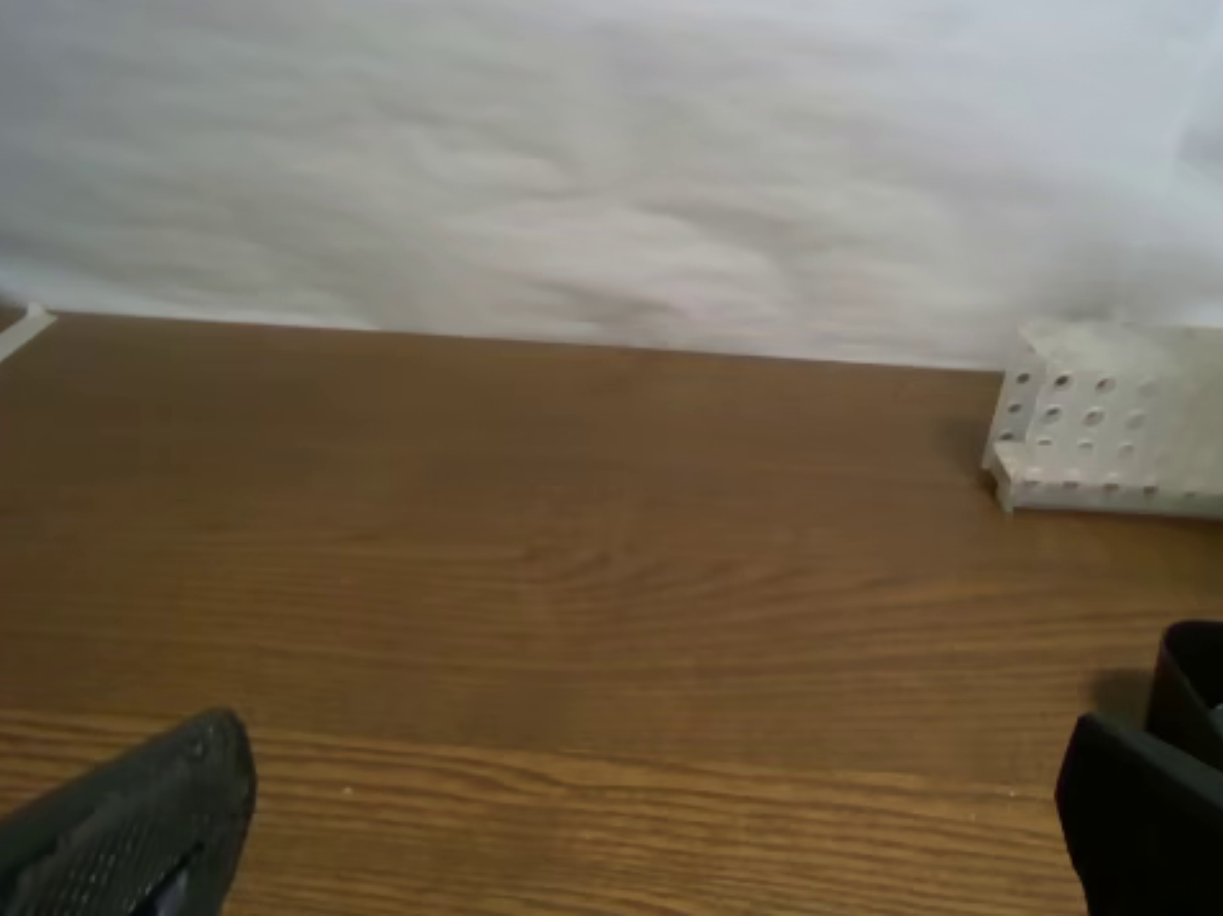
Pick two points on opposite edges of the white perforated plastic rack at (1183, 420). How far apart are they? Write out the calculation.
True size ≈ 10.3 cm
Edge pixels: (1185, 514), (1198, 328)
Size in the image = sqrt((1198 - 1185)^2 + (514 - 328)^2) = 186 px
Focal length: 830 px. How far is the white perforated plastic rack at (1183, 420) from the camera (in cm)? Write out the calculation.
Distance = focal length * true size / size in the image = 830 * 10.3 / 186 = 46.0 cm
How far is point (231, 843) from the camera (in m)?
0.095
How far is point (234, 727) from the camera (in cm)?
9.5
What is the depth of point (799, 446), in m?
0.518
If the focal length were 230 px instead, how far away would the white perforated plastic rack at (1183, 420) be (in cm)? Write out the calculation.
Distance = focal length * true size / size in the image = 230 * 10.3 / 186 = 12.7 cm
